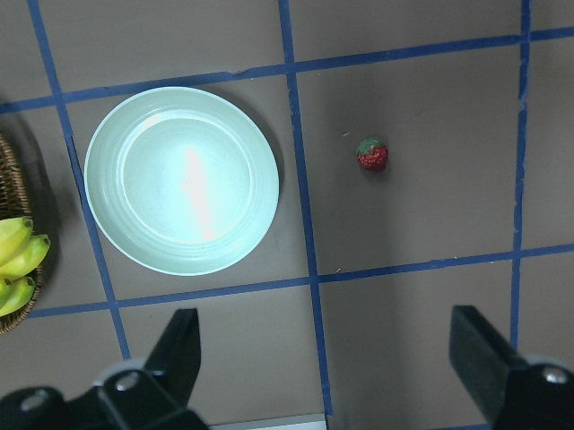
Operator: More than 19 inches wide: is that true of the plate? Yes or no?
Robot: no
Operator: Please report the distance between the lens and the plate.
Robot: 17.6 inches
